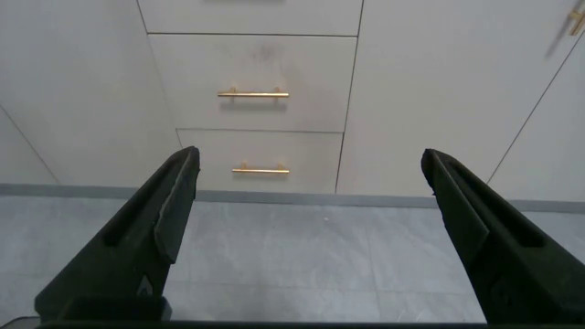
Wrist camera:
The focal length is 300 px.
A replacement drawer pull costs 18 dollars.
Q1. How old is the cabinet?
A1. I can't tell the cabinet's age from the photo.

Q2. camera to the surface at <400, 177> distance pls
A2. 33.8in.

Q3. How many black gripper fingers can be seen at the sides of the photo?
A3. Two

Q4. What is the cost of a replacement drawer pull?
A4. 18 dollars

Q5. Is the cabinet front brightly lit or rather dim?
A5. Rather dim

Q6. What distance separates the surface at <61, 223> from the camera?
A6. 36.8in.

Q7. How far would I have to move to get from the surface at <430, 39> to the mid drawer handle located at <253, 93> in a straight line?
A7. 14.6in.

